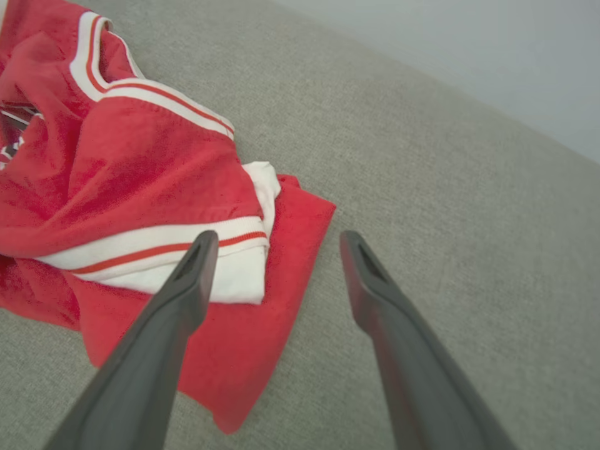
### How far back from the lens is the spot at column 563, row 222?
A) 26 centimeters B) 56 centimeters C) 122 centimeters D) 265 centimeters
A)

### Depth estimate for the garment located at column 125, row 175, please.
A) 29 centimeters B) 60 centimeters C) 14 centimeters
C)

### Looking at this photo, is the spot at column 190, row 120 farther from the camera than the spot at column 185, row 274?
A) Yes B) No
A)

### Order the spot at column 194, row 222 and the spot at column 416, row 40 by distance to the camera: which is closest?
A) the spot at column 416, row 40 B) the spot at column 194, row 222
B)

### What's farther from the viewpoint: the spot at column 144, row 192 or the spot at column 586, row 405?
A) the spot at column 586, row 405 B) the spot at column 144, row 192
A)

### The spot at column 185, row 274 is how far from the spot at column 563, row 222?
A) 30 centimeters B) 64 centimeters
A)

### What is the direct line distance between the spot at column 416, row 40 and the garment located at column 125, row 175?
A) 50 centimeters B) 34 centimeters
A)

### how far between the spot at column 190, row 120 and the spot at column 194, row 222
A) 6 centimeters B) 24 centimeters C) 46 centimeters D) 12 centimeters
A)

